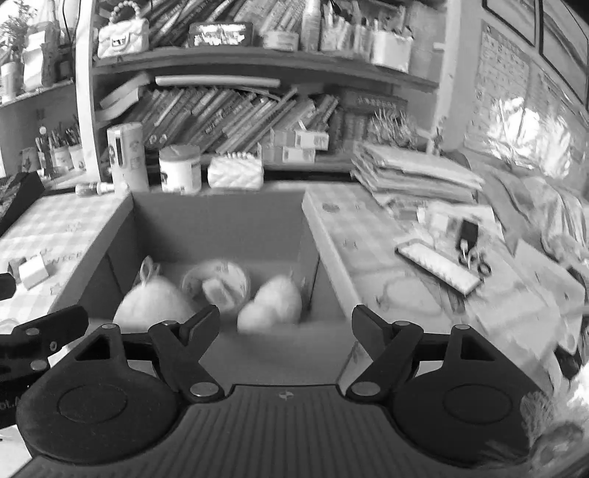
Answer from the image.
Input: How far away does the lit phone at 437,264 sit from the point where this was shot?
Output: Close to 16 in.
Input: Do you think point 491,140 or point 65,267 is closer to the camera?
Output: Pretty sure it's point 65,267.
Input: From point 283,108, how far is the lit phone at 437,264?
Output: Just about 21 in.
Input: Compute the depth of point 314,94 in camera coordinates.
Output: 27 in from the camera.
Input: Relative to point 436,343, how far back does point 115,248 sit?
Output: Depth difference is 8 in.
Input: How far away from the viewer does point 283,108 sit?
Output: Roughly 26 in from the viewpoint.
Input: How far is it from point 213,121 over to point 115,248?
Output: About 20 in.
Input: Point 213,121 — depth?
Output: About 26 in from the camera.
